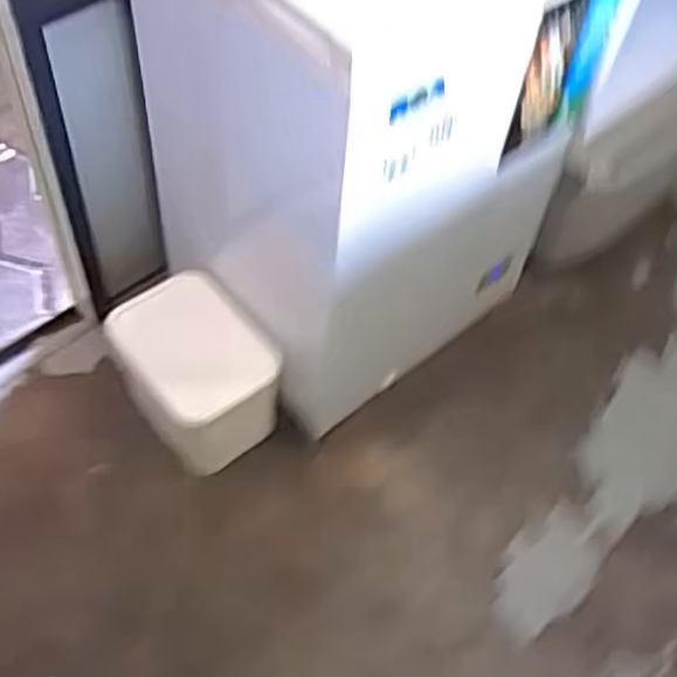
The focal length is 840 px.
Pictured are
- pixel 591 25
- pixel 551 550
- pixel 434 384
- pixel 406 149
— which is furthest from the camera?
pixel 434 384

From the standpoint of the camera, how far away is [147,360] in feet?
4.650

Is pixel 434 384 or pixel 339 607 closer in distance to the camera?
pixel 339 607

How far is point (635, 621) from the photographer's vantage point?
1.454 metres

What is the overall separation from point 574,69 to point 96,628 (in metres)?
1.130

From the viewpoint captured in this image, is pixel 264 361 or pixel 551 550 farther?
pixel 551 550

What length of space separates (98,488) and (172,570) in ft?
0.807

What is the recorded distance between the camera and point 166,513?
4.940 feet

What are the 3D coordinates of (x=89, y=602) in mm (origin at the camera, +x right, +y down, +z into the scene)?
(-382, 406, 1343)

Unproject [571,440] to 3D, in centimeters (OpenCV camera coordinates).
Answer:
(45.8, 20.0, 165.3)

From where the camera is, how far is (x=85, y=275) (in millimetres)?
1671

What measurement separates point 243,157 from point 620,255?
0.908m

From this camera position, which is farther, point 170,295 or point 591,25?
point 170,295

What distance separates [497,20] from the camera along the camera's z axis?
127.9 centimetres

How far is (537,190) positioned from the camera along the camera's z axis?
5.196 ft

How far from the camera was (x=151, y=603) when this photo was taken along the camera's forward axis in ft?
4.373

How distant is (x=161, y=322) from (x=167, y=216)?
0.288 m

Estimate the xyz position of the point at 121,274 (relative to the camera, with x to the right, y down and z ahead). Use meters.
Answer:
(-0.431, -0.129, 1.696)

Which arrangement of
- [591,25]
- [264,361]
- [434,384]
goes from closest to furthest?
[591,25] → [264,361] → [434,384]

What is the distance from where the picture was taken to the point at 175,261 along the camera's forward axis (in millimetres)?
1730

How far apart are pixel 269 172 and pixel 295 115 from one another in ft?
0.523

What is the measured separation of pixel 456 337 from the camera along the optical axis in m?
1.688

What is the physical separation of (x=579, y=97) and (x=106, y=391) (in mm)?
1007
